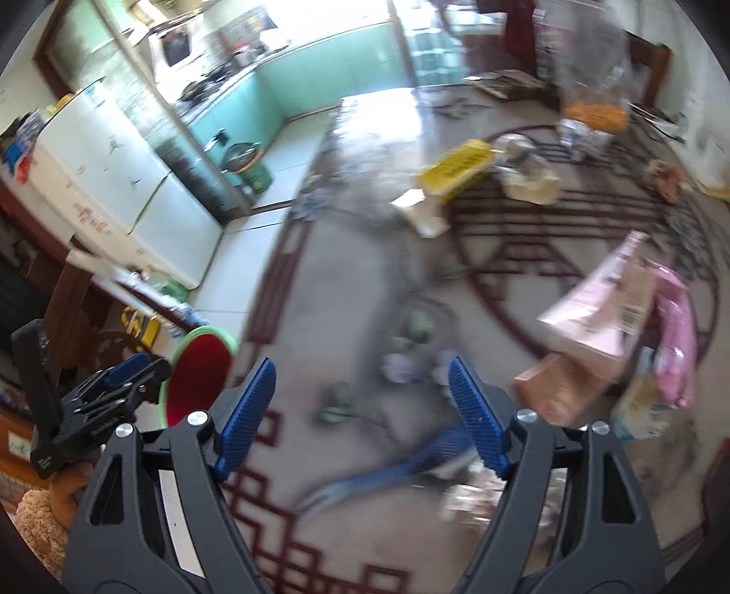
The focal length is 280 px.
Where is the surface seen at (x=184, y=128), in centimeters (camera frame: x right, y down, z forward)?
(-102.8, -90.4, 117.4)

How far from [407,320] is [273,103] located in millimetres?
2874

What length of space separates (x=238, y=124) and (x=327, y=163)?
2057 mm

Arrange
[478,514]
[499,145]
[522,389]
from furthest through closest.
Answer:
1. [499,145]
2. [522,389]
3. [478,514]

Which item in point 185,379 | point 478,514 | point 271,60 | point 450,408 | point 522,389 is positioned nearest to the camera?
point 478,514

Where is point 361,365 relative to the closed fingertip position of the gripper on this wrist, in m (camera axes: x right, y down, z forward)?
(-0.003, 0.037, 0.128)

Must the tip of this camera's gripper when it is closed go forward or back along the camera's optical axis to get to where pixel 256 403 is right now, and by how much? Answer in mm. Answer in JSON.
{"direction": "back", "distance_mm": 42}

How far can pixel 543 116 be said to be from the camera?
36.2cm

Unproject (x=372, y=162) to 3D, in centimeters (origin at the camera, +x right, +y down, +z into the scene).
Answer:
(1.5, -19.3, 40.8)

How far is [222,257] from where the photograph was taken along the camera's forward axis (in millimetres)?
1651

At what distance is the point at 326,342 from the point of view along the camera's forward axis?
0.918 ft

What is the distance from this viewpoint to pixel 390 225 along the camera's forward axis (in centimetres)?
33.1

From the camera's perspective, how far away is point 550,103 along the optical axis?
36.4 centimetres

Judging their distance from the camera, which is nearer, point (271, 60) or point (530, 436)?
point (530, 436)

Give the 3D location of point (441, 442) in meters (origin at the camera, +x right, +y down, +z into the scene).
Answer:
(0.065, 0.129, 0.201)

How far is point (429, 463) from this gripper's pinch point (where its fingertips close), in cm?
13.7

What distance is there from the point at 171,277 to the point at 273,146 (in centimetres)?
150.9

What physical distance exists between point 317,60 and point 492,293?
8.663ft

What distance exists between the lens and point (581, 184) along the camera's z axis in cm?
27.4

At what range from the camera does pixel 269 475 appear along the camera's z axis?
223 millimetres

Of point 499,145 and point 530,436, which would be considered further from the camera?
point 499,145

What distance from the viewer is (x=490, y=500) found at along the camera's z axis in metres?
0.130

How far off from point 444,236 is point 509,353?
14.6 cm

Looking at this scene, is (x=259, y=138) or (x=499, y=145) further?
(x=259, y=138)

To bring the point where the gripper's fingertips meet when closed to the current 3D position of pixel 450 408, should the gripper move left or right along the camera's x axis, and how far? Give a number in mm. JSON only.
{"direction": "right", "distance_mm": 72}

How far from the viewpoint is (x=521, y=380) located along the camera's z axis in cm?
18.5

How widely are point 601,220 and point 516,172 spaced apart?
0.125 m
